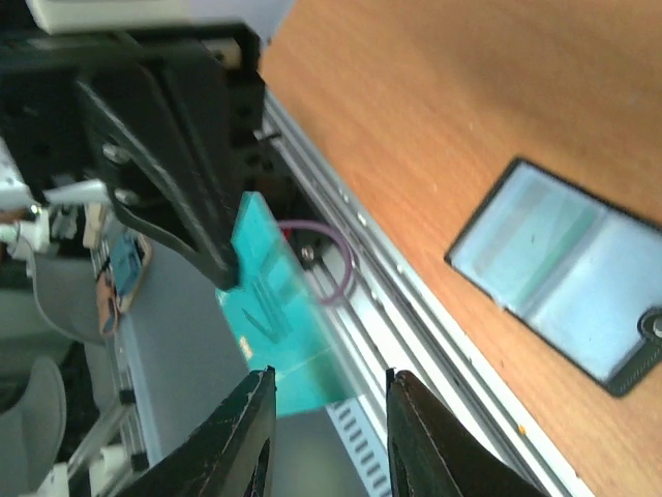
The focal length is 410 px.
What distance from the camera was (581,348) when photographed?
26.6 cm

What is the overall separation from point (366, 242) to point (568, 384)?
0.214m

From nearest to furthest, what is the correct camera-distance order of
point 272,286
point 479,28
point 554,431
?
point 272,286, point 554,431, point 479,28

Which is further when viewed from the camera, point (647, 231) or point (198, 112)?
point (647, 231)

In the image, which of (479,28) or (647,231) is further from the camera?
(479,28)

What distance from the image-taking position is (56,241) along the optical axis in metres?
1.190

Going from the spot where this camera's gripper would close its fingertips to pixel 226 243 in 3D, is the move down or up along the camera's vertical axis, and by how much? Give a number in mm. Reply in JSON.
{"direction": "up", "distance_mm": 34}

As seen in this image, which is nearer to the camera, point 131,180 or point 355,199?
point 131,180

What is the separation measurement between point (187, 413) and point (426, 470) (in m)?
0.603

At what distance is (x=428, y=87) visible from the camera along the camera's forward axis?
393 millimetres

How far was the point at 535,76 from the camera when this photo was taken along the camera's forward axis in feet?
1.062

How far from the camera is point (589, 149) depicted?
290mm

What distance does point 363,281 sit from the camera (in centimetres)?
41.1

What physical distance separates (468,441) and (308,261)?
0.397 meters

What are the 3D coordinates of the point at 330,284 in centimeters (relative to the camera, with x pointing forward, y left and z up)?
(44.0, -0.3, -4.2)

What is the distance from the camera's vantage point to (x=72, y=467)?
80.3cm

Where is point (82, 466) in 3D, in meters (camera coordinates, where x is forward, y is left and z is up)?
(0.784, 0.479, -0.430)

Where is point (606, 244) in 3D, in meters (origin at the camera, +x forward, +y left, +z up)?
(0.267, -0.185, 0.000)

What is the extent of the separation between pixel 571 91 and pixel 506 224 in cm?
11.0

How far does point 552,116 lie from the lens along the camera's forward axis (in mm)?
310

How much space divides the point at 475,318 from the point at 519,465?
0.110 m

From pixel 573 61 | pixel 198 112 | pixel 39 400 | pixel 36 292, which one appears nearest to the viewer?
pixel 198 112

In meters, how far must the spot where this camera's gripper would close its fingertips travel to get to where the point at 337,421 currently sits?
0.339

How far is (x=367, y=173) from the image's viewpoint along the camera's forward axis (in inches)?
16.92

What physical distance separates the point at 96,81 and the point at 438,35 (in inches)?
14.06

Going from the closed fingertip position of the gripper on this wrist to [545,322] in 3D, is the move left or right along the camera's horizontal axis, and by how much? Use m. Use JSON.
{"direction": "right", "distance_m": 0.153}

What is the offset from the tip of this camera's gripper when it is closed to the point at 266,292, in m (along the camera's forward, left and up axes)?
(0.019, 0.018, 0.021)
